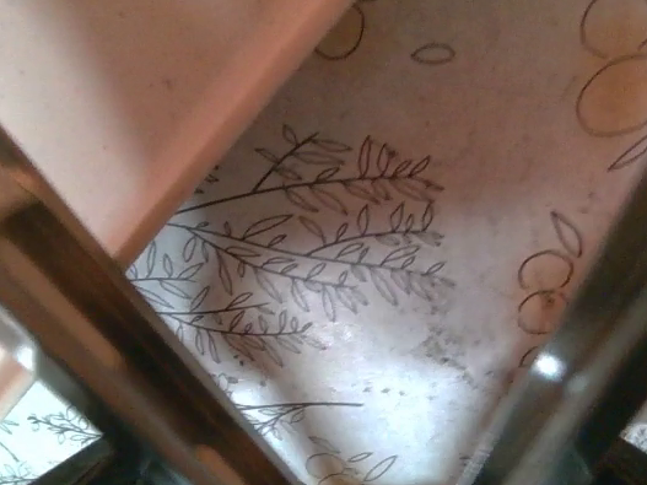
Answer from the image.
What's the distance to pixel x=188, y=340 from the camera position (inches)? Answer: 3.8 inches, roughly.
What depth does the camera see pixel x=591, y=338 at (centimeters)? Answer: It's about 7.5 centimeters away.
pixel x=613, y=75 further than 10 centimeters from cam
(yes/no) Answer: no
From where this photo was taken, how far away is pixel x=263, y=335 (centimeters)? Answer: Looks like 9.3 centimeters.
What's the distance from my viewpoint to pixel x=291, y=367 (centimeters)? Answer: It's 9.5 centimeters away.
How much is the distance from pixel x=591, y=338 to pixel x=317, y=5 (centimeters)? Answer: approx 6.6 centimeters
